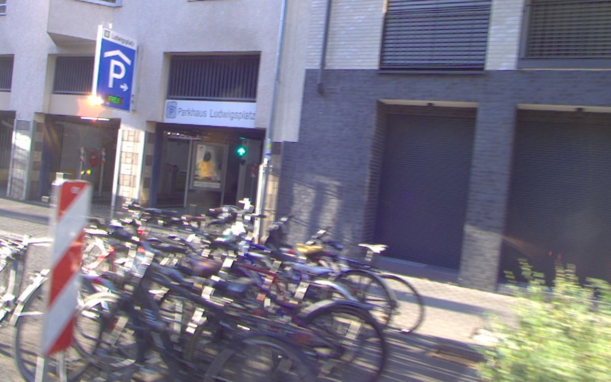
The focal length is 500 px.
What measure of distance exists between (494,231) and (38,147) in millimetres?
11532

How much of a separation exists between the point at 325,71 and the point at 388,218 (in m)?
2.88

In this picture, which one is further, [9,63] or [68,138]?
[68,138]

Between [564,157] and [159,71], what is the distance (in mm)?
8297

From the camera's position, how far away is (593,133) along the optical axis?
786 centimetres

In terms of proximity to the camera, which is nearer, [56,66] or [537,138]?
[537,138]

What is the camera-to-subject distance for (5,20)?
1357 cm

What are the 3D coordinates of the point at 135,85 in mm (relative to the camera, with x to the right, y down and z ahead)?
(-3881, -2308, 11170)

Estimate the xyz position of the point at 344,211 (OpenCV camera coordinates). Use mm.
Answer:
(704, 354, 9015)

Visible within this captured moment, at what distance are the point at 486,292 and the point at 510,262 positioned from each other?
816mm

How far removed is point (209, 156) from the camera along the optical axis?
14242 millimetres

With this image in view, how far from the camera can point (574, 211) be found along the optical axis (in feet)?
26.2

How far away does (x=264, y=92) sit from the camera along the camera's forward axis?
9.81 meters

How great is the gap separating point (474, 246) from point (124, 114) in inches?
321

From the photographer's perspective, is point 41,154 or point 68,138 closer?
point 41,154

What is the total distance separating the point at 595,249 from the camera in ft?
25.7

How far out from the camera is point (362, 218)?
29.0ft

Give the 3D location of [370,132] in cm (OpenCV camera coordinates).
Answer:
(115, -101, 885)

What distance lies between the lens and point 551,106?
25.2 ft

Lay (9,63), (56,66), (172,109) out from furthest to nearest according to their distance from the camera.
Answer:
(9,63), (56,66), (172,109)

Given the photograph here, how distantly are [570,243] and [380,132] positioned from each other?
356 cm

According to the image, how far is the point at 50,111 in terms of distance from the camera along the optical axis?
12872 mm

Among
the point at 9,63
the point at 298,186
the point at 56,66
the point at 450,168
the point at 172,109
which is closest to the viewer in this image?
the point at 450,168
